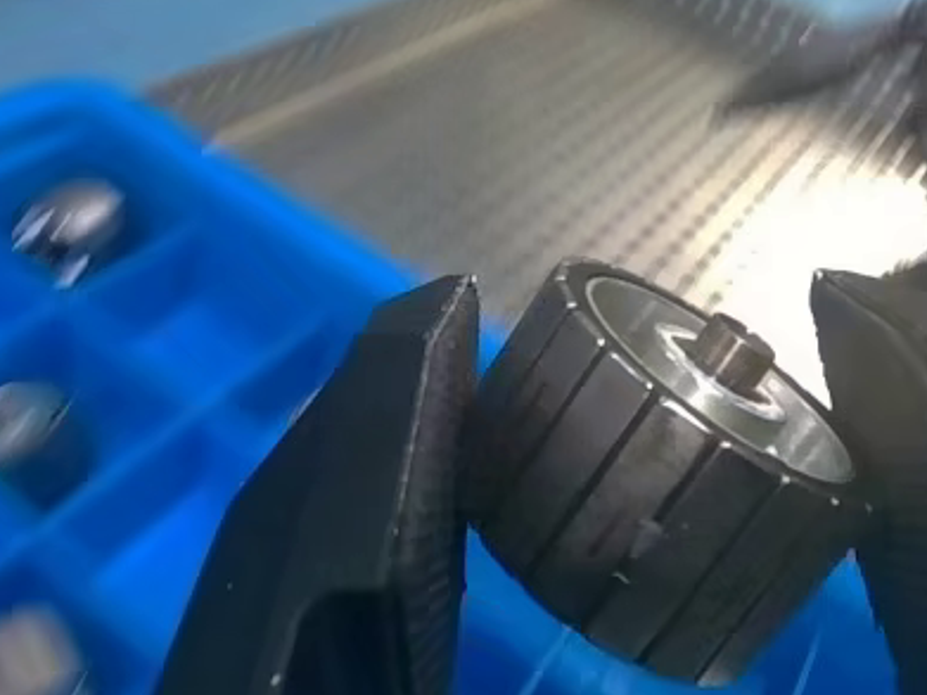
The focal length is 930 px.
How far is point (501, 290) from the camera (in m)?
0.372
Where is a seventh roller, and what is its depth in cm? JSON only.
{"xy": [674, 468], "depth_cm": 7.8}
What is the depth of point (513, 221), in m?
0.408
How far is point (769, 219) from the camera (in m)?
0.469
